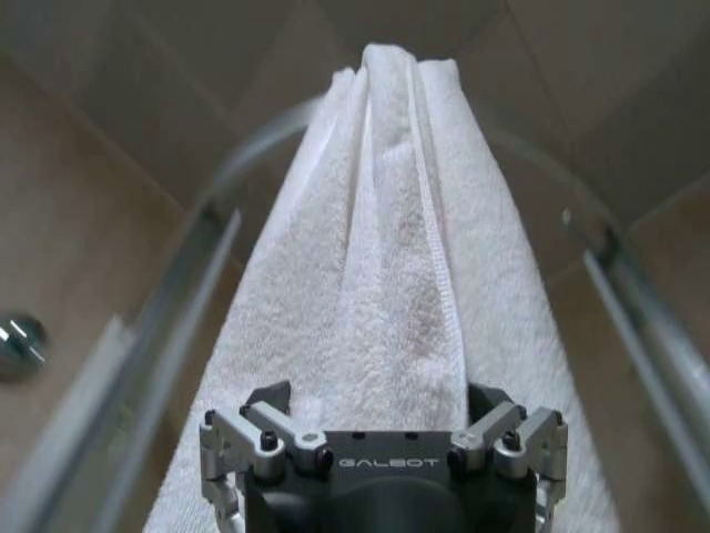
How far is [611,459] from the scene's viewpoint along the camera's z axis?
78.9 cm

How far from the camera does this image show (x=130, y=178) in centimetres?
95.9

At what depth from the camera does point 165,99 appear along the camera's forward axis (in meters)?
0.88

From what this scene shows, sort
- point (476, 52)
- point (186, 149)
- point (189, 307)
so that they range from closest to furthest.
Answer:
1. point (189, 307)
2. point (476, 52)
3. point (186, 149)

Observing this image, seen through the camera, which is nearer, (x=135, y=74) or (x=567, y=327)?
(x=135, y=74)

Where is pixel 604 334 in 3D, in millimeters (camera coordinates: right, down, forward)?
(616, 116, 917)

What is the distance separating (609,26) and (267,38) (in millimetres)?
720

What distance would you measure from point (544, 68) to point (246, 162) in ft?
2.17

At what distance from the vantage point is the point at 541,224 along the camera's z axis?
3.185 feet

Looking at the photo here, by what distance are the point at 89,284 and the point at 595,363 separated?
119.5 cm

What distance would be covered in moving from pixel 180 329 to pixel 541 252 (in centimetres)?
93.5

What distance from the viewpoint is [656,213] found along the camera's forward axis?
0.96 meters

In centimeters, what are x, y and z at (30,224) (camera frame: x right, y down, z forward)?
(-68.7, -7.6, 74.5)

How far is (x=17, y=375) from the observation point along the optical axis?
25.03 inches

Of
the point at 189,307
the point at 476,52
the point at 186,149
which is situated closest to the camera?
the point at 189,307

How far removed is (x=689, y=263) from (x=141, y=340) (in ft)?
3.68

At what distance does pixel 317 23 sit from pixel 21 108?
2.298ft

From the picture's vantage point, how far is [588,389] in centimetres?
88.8

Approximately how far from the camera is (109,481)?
0.30 metres

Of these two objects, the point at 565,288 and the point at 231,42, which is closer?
the point at 231,42

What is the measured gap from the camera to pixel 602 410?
0.85 metres

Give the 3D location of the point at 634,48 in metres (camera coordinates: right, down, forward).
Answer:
(0.577, -0.357, 0.765)

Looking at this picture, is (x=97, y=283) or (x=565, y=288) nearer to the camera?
(x=97, y=283)
